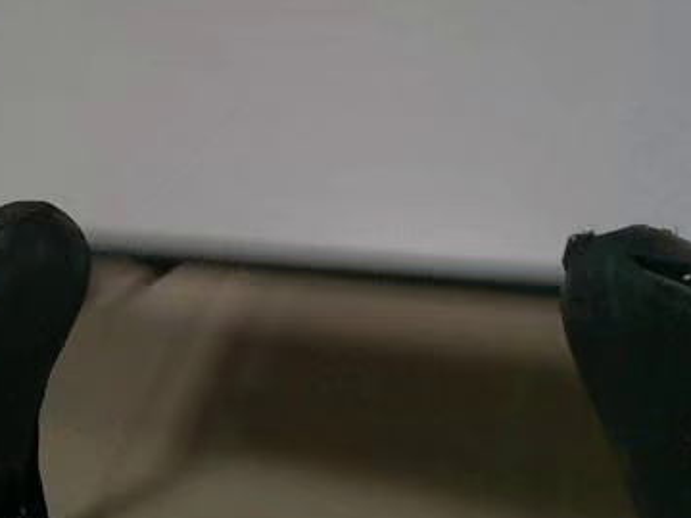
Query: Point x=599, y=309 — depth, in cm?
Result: 9.6 centimetres
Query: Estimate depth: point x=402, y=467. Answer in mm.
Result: 899 millimetres
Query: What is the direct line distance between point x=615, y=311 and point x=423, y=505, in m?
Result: 0.816 metres
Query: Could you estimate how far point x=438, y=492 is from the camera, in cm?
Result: 87.3 centimetres
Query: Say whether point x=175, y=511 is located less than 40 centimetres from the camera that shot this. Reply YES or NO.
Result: NO
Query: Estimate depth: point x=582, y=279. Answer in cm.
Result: 10.0 centimetres
